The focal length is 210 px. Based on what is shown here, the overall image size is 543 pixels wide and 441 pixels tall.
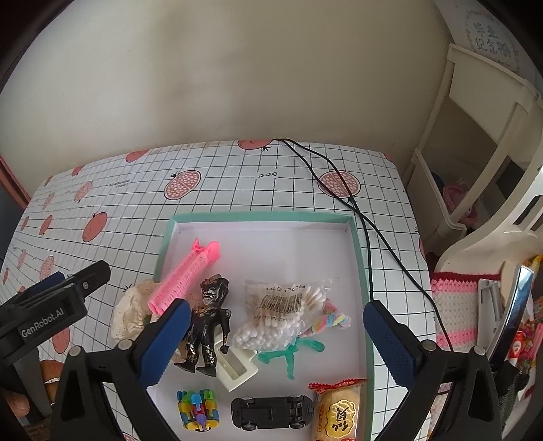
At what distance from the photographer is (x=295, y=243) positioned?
25.6 centimetres

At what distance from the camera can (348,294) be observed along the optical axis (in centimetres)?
22.0

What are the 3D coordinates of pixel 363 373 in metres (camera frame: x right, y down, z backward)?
(0.089, 0.136, -0.166)

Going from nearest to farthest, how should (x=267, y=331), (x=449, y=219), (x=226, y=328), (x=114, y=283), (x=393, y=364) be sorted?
(x=393, y=364), (x=267, y=331), (x=226, y=328), (x=114, y=283), (x=449, y=219)

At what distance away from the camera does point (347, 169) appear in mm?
330

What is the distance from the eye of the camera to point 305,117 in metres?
0.378

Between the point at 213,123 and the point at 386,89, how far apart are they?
372 millimetres

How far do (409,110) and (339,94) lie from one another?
0.154 m

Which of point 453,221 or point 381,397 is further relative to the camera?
point 453,221

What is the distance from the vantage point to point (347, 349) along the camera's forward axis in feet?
0.619

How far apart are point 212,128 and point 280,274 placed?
372 mm

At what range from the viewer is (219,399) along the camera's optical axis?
0.164 meters

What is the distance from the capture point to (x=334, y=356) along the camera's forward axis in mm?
187

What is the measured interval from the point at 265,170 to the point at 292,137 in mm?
153

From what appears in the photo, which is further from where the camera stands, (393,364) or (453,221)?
(453,221)

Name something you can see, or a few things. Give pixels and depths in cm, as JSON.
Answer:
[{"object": "tray", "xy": [356, 250], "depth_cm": 22.6}]

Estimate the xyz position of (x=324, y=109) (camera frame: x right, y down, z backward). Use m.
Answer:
(0.100, -0.262, -0.355)

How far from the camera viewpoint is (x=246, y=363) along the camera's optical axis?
16.5 cm
